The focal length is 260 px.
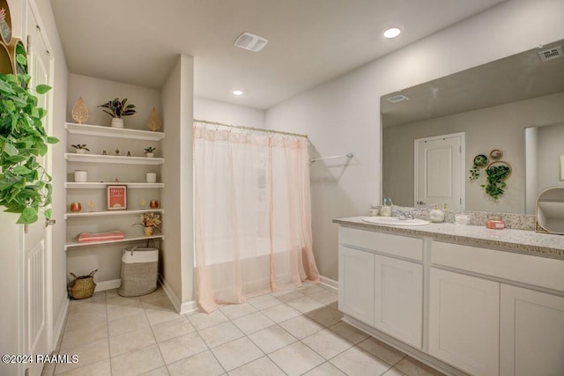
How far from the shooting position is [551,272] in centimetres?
132

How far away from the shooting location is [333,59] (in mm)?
2693

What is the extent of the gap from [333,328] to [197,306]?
1.33 meters

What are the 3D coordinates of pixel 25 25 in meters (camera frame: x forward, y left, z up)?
(1.31, 1.27, 0.80)

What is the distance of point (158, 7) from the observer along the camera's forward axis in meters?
1.95

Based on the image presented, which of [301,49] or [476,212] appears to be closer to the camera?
[476,212]

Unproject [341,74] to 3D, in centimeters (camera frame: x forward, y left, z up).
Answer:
(302, -68, 130)

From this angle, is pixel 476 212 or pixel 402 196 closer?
pixel 476 212

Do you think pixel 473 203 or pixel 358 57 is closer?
pixel 473 203

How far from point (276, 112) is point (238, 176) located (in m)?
1.73

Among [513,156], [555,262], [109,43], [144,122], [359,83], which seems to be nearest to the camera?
[555,262]

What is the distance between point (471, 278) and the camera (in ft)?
5.16

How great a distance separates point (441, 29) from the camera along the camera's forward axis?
216 centimetres

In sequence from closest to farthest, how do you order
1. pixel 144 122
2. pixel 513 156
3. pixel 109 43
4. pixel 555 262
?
pixel 555 262
pixel 513 156
pixel 109 43
pixel 144 122

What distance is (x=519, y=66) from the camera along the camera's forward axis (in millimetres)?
1836

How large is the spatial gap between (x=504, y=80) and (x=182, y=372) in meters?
3.03

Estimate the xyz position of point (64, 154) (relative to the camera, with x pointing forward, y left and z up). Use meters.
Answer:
(2.74, 2.25, 0.35)

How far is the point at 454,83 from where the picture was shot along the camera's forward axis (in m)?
2.14

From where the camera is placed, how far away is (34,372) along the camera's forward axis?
1477mm

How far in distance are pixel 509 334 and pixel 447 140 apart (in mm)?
1427

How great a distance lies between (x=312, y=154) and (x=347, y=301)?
1.87 metres

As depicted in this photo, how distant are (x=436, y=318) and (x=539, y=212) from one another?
0.97 metres

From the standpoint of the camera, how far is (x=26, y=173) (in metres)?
0.73
